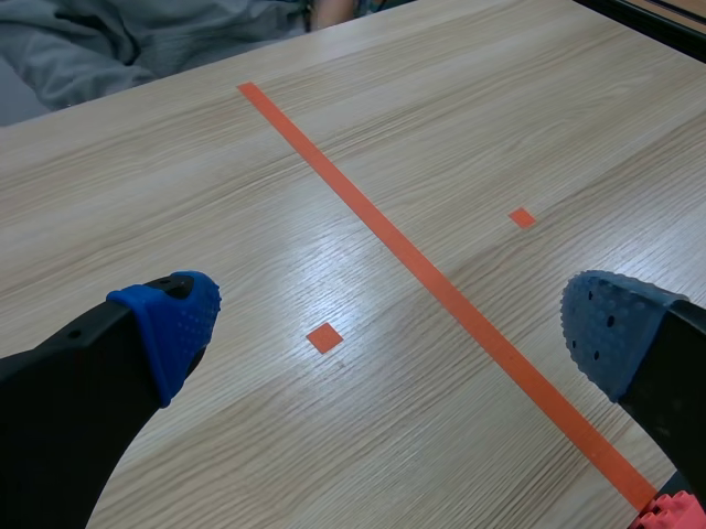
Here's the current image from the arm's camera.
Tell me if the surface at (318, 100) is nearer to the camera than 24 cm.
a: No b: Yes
a
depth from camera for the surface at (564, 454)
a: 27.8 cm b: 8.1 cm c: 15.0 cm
a
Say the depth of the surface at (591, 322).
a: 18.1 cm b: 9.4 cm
b
